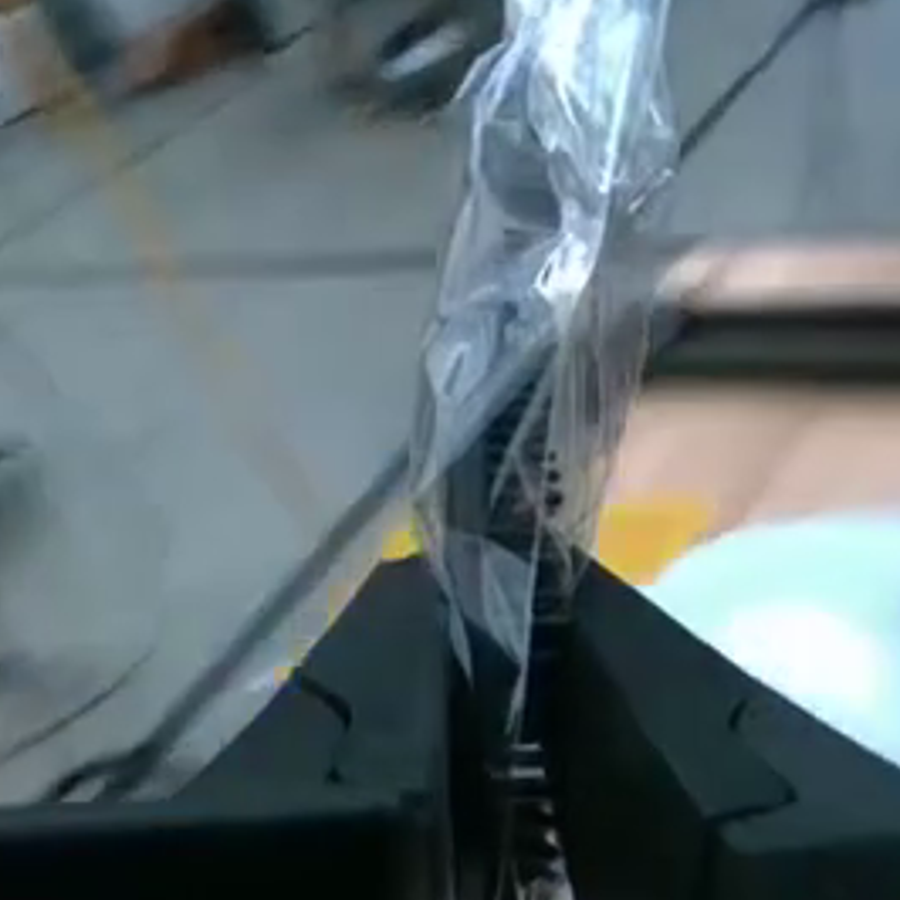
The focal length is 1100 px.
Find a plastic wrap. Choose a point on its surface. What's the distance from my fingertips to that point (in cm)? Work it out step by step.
Where the fingertips would meet: at (493, 585), depth ≈ 11.0 cm
Plastic wrap: at (543, 302), depth ≈ 8.8 cm
Ahead = object depth − fingertip depth = 8.8 − 11.0 = -2.2 cm
Right of the fingertips ≈ 0.2 cm
Down from the fingertips ≈ -2.6 cm
Distance = √(ahead² + right² + down²) = √((-2.2)² + 0.2² + (-2.6)²) = 3.4 cm
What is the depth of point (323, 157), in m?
4.590
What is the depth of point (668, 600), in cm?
23.3
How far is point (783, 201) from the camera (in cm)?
275.2
